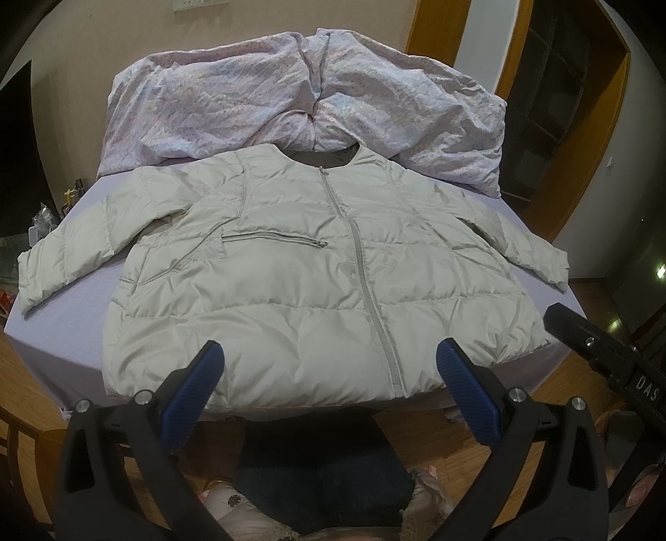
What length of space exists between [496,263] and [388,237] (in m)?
0.205

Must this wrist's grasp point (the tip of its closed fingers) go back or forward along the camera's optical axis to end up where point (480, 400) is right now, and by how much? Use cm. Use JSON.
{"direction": "back", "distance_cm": 6.3}

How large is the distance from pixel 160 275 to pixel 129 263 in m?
0.068

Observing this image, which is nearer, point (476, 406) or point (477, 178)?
point (476, 406)

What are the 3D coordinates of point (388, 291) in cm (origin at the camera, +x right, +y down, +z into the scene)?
(6.3, 2.1, 27.8)

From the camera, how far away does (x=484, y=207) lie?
1.711 ft

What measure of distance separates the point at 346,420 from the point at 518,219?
0.722 m

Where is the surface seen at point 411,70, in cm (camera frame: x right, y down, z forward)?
(20.9, -52.7, 49.5)

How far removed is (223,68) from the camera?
16.34 inches

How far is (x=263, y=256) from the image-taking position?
0.261 m

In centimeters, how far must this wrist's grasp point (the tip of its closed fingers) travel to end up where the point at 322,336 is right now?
8.9

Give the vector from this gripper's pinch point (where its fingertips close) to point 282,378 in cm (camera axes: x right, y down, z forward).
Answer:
(-3.7, 4.5, 4.8)

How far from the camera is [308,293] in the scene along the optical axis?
0.811ft

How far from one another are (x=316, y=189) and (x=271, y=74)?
0.340 meters

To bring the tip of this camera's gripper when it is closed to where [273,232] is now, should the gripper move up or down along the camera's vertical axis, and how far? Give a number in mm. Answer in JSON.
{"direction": "up", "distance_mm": 82}

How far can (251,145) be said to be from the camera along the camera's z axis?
51.9 centimetres

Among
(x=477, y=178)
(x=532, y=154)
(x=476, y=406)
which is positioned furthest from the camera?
(x=532, y=154)

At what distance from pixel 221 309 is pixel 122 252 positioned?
0.227m

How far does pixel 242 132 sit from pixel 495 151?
2.437ft

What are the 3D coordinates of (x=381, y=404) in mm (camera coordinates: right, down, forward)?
(46, 124, 213)

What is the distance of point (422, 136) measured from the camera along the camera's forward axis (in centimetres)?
56.0

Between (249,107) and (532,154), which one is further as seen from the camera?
(532,154)

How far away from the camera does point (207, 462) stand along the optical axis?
61.7 centimetres

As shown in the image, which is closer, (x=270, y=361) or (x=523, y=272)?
(x=270, y=361)

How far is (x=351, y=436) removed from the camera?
1.276 feet

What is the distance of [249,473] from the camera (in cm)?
29.7

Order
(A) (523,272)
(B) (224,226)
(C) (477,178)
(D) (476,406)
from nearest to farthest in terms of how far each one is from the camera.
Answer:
(D) (476,406), (B) (224,226), (A) (523,272), (C) (477,178)
